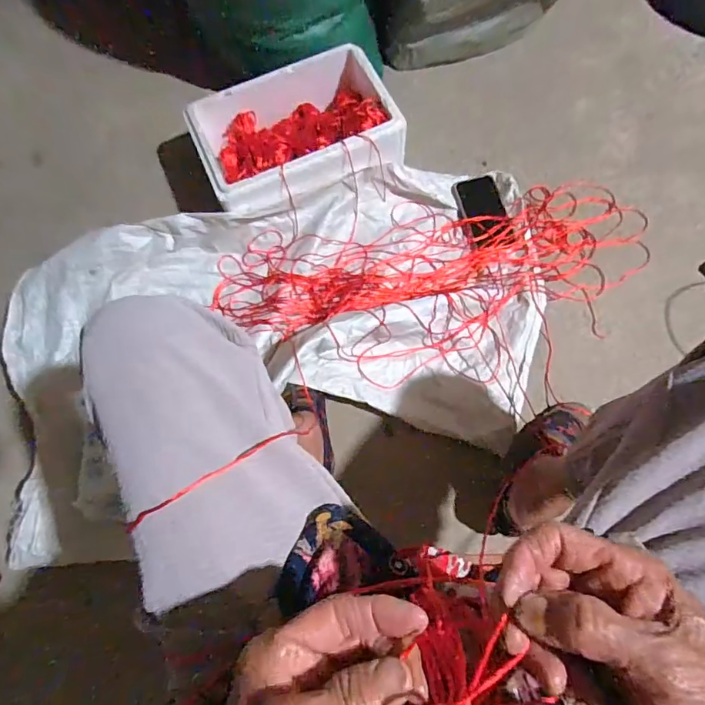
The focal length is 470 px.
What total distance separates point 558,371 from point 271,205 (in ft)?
1.863

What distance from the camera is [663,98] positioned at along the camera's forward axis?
93.6 centimetres

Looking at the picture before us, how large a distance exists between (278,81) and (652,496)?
0.858 meters

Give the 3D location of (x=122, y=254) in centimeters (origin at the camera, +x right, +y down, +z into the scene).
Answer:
(-39.2, -16.8, 80.1)

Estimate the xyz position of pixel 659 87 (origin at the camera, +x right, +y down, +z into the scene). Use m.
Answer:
(0.612, -0.529, 0.937)

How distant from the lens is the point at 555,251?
2.850 ft

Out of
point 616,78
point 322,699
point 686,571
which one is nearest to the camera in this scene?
point 322,699

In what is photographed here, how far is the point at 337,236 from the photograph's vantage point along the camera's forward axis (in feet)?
2.862

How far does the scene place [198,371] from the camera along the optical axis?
34.7 cm

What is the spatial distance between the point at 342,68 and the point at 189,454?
81.8 centimetres

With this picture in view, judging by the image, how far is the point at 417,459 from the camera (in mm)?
762

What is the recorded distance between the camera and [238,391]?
0.374 metres

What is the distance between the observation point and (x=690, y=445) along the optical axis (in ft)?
1.175

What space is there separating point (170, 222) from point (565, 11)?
877mm

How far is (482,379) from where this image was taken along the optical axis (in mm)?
790

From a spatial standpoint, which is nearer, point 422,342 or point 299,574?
point 299,574

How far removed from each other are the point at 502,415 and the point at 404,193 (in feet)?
1.478

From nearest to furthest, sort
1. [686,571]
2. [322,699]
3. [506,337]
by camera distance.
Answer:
[322,699], [686,571], [506,337]

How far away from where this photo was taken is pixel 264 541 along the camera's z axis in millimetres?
337

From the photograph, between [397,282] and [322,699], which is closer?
[322,699]

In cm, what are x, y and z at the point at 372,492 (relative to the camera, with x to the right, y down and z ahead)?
(3.1, 22.3, 75.0)

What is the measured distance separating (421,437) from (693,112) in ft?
2.801

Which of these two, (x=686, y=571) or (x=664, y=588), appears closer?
(x=664, y=588)
